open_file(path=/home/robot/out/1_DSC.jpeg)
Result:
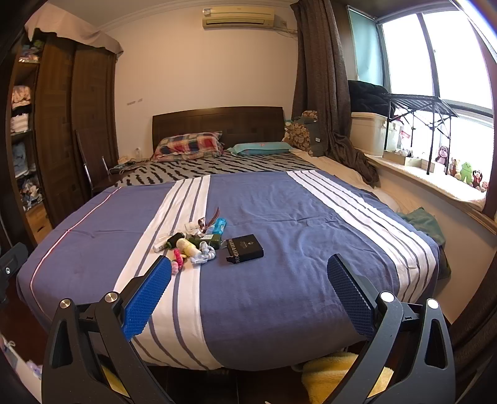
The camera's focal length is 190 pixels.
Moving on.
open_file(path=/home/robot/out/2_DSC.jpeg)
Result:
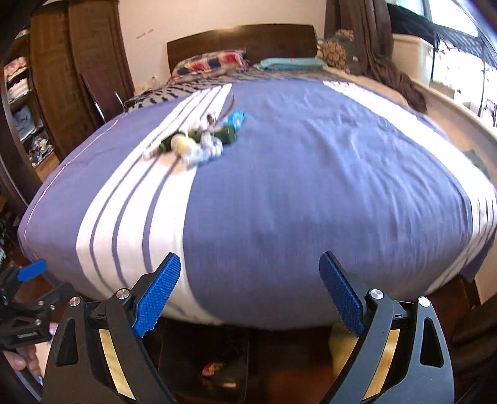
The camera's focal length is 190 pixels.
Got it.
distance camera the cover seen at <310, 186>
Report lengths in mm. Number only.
206
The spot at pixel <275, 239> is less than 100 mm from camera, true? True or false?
False.
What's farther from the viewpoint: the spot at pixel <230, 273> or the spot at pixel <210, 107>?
spot at pixel <210, 107>
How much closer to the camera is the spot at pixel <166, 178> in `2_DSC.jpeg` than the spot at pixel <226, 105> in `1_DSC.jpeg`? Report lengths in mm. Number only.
1678
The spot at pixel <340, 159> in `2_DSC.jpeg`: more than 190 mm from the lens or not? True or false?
True.
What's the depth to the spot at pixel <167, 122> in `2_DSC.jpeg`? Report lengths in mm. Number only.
495
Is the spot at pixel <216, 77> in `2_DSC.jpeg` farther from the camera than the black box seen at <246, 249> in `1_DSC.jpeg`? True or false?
True.
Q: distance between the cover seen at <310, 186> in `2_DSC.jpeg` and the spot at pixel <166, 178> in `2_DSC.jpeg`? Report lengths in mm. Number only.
194
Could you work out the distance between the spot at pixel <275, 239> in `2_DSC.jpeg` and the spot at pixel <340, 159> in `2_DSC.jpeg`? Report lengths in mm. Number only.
147
